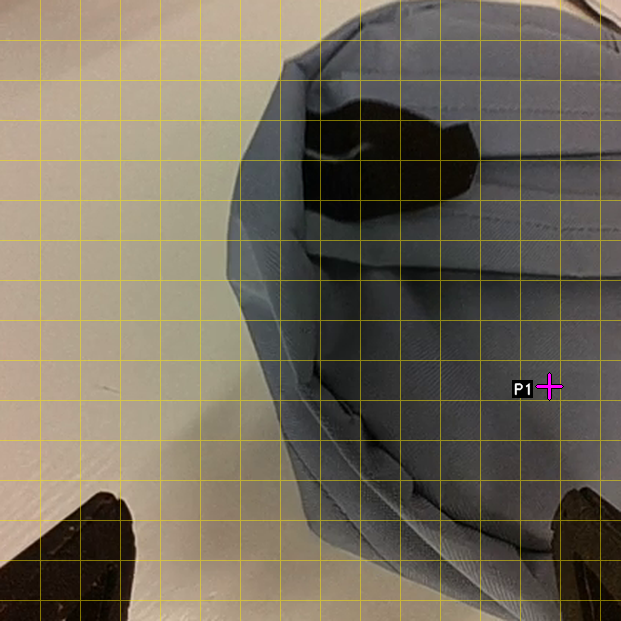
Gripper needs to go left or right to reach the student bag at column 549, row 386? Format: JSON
{"value": "right"}

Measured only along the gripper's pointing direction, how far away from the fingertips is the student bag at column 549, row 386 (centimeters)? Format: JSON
{"value_cm": 8.8}

